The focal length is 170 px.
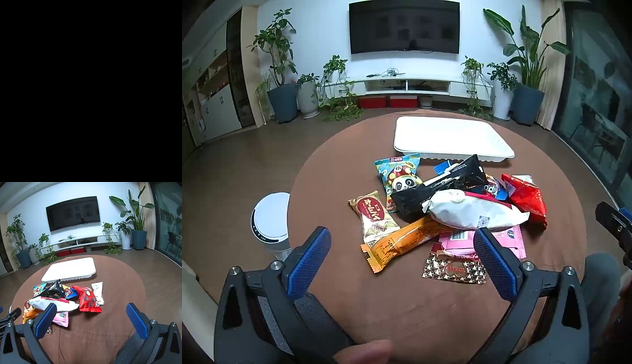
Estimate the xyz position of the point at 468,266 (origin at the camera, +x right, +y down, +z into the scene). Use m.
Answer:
(0.094, 0.120, 0.210)

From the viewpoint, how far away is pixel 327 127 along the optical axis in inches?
67.04

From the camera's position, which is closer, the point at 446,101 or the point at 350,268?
the point at 350,268

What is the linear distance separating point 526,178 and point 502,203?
176 mm

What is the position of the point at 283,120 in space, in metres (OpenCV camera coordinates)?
(-1.574, -0.812, 1.824)

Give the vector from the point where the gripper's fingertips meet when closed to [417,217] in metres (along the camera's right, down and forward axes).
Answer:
(0.025, 0.026, 0.153)

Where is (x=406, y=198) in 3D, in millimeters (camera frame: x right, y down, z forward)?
(7, 28, 284)

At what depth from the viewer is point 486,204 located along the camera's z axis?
236 mm

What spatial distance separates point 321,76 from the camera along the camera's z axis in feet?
5.561

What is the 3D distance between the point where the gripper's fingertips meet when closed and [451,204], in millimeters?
115

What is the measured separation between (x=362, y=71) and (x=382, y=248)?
219.7 centimetres

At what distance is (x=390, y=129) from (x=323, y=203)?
32.8 centimetres

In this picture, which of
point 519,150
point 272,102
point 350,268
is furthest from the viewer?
point 272,102

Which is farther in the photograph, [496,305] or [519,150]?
[519,150]

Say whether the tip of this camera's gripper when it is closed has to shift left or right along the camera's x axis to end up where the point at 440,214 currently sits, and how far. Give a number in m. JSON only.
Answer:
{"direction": "right", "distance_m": 0.051}

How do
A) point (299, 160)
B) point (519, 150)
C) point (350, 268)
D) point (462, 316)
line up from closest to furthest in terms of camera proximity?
point (462, 316) < point (350, 268) < point (519, 150) < point (299, 160)

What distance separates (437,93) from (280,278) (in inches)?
82.43

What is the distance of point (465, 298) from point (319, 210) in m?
0.282

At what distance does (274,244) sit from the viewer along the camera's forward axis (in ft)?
1.483

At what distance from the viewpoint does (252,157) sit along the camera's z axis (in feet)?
4.481

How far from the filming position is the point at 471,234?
23.9cm

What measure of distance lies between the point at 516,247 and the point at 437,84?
212.0 cm

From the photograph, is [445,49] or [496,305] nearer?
[496,305]

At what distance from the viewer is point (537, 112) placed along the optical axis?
5.514ft

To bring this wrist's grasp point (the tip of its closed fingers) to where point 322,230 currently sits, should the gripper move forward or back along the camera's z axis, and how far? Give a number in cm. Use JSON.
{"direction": "back", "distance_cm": 3.5}

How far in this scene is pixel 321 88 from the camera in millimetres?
1685

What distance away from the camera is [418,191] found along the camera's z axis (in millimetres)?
282
